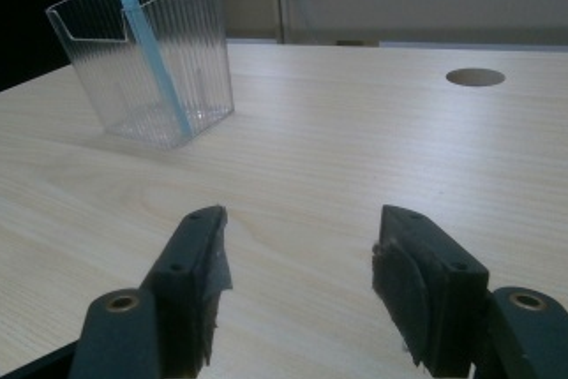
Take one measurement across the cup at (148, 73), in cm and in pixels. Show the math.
Physical size ~ 12.3 cm
Edges: (76, 73), (228, 73)
Apparent size = 228 - 76 = 152 px
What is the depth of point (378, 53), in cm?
42.6
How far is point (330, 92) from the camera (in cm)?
35.9
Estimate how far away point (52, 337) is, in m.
0.179
